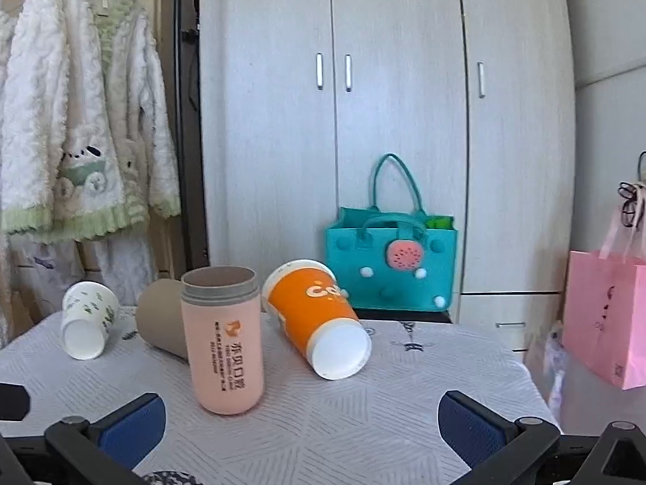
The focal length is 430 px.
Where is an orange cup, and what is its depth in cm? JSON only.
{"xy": [316, 316], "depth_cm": 40.1}
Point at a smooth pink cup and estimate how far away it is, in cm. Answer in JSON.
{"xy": [223, 340], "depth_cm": 31.4}
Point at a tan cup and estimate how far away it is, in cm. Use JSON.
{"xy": [160, 322], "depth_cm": 41.6}
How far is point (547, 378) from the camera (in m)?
1.08
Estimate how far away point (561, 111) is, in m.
0.96
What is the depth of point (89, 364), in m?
0.42
